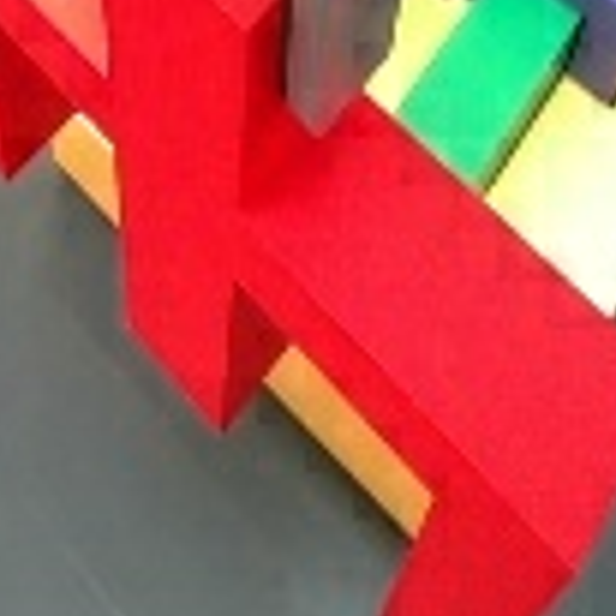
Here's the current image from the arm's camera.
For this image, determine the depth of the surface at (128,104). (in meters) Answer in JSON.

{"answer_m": 0.161}

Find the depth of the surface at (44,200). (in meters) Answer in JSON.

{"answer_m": 0.428}

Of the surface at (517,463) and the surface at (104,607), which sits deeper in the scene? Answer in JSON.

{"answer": "surface at (104,607)"}

